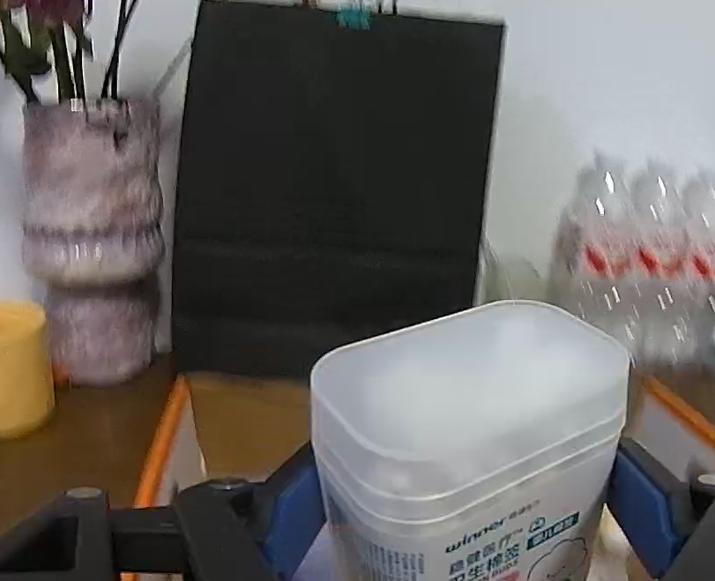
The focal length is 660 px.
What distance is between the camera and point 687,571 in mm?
68

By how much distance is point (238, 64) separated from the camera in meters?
0.500

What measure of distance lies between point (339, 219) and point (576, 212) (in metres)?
0.255

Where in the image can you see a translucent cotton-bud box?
(469, 405)

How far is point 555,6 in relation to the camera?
0.598 metres

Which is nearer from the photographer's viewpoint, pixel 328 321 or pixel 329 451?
pixel 329 451

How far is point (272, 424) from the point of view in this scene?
426 millimetres

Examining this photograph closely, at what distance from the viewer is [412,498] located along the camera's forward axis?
4.24 inches

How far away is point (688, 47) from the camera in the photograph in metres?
0.613

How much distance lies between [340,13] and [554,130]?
0.855 ft

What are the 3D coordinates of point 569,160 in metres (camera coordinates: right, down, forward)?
(0.215, -0.135, 0.644)

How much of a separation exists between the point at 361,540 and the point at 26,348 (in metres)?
0.427

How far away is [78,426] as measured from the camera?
0.486m

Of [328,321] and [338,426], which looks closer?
[338,426]

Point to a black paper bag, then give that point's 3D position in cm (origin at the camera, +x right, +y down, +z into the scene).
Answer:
[337, 185], at (-1.7, -8.4, 52.5)

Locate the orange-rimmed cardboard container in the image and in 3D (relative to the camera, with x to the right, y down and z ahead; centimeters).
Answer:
[160, 458], at (-10.4, 8.6, 32.5)

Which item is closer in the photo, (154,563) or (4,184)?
(154,563)

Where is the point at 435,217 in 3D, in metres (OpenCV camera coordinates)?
(0.062, -0.059, 0.530)

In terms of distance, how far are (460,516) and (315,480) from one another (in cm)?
3.0

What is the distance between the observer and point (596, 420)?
118mm
